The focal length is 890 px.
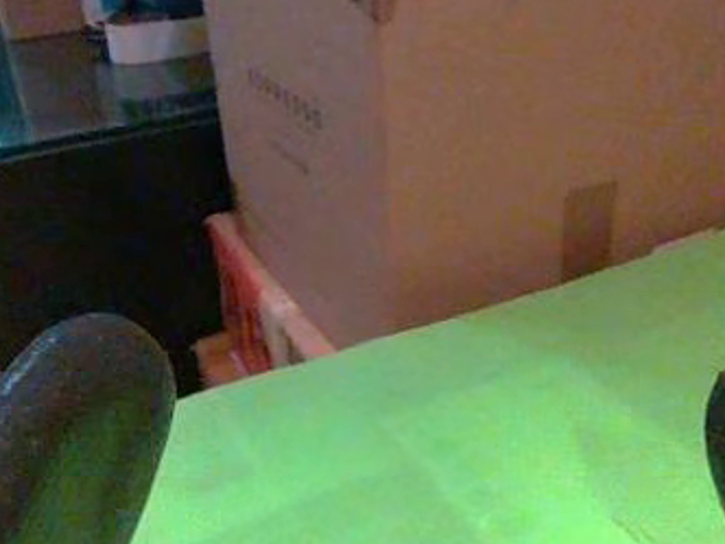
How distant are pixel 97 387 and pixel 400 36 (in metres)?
0.449

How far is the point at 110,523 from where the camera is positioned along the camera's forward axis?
0.084 m

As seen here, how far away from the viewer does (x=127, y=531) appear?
9.0 centimetres

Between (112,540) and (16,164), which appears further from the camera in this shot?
(16,164)

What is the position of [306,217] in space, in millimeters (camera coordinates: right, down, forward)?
(-42, -41, 692)

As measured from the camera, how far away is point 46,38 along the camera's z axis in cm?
114.9

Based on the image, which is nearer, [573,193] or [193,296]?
[573,193]

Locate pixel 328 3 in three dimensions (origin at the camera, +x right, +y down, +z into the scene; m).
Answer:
(-0.020, -0.166, 0.552)

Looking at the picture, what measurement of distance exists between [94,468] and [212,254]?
871 millimetres

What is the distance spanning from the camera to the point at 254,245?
33.31 inches

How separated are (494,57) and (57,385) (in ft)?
1.611

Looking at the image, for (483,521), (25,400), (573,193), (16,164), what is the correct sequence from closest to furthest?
(25,400), (483,521), (573,193), (16,164)

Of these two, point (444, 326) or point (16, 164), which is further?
point (16, 164)

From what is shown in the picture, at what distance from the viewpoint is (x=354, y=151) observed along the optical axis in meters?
0.572

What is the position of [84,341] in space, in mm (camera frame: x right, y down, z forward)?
(-28, 7, 88)

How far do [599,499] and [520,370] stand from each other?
0.372 feet

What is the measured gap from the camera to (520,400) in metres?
0.485

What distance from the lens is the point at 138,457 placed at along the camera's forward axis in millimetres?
90

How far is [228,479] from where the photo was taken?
0.434 m

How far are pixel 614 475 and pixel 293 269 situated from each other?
1.277ft

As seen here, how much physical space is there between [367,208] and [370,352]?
0.101m

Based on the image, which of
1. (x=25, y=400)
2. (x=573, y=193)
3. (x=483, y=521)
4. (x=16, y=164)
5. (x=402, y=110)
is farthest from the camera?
(x=16, y=164)

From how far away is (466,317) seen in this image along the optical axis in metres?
0.567
